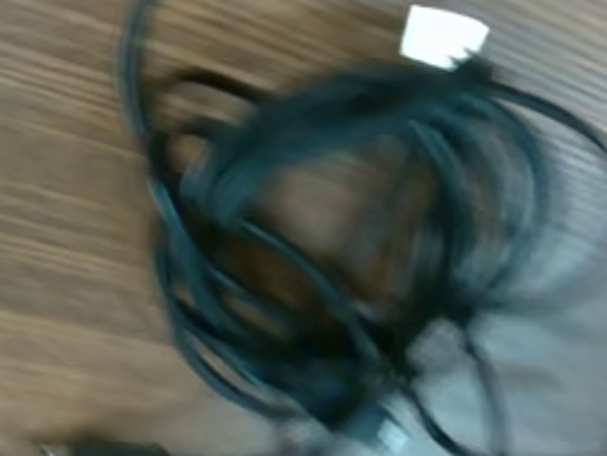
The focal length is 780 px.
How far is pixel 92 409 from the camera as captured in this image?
0.21 metres

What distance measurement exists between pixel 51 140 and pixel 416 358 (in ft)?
0.40

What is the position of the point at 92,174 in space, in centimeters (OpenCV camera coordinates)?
(-5.2, -1.3, 18.7)

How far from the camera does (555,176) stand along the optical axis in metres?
0.23

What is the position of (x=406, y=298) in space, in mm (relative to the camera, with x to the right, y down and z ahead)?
(29, 21, 228)

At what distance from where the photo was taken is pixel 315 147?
191 mm

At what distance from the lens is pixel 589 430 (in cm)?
26.9

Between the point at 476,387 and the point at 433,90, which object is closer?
the point at 433,90

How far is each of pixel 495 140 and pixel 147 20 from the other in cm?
10.0

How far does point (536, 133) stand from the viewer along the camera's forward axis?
0.22 metres

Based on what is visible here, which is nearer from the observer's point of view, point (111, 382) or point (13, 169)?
point (13, 169)

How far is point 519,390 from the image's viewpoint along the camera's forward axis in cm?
25.4

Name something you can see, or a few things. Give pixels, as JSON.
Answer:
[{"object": "cables", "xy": [368, 236]}]

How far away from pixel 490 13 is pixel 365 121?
0.05 m

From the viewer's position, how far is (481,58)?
0.21 meters

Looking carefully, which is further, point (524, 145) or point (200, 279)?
point (524, 145)

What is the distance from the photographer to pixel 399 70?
0.659 feet

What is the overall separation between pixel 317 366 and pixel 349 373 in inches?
0.40
